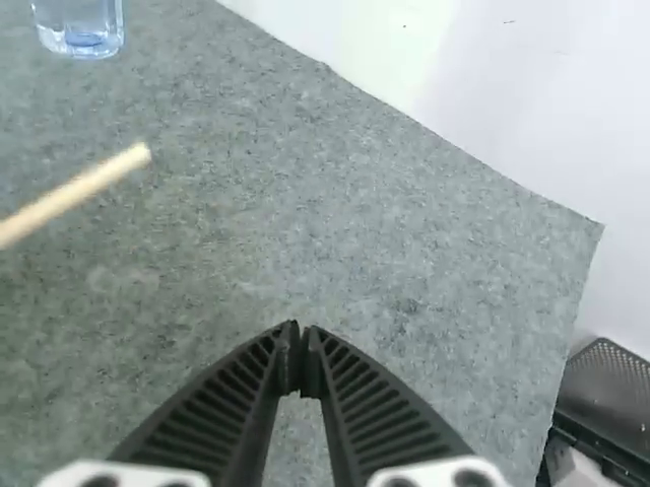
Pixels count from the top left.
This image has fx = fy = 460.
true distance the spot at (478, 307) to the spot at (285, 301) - 12.3 centimeters
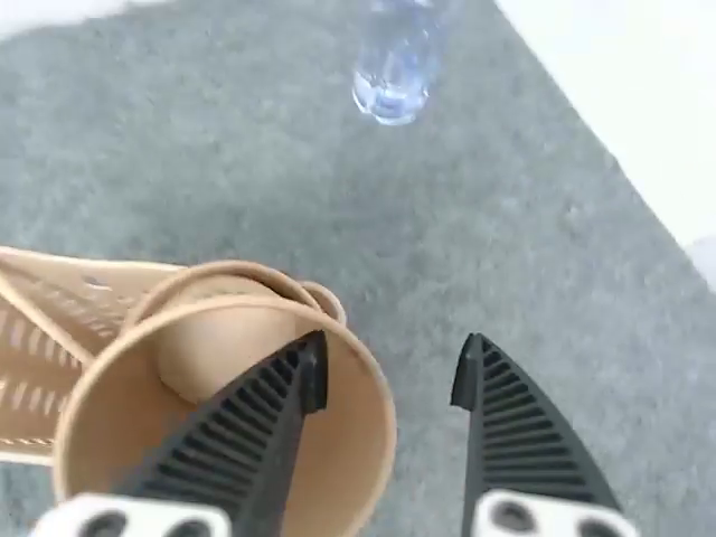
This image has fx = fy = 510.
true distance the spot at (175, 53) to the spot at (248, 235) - 18.0 centimeters
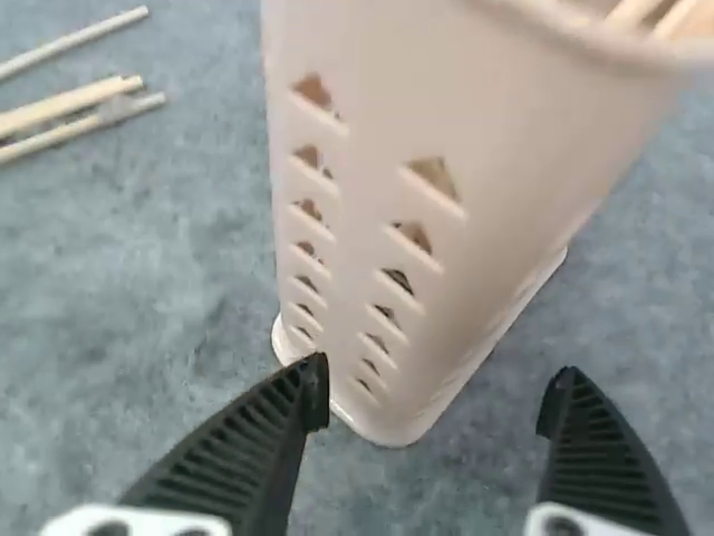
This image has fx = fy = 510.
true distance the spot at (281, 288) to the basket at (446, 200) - 8.4 centimeters
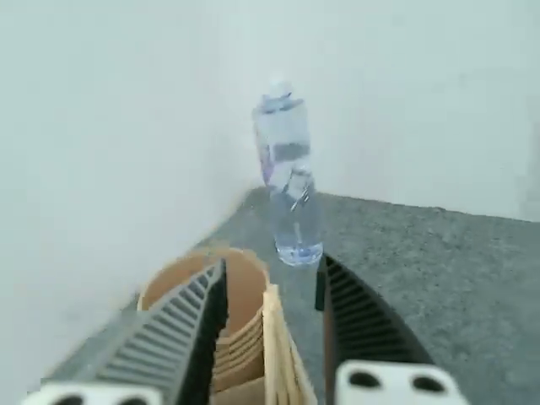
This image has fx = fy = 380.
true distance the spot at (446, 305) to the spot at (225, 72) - 43.7 centimeters
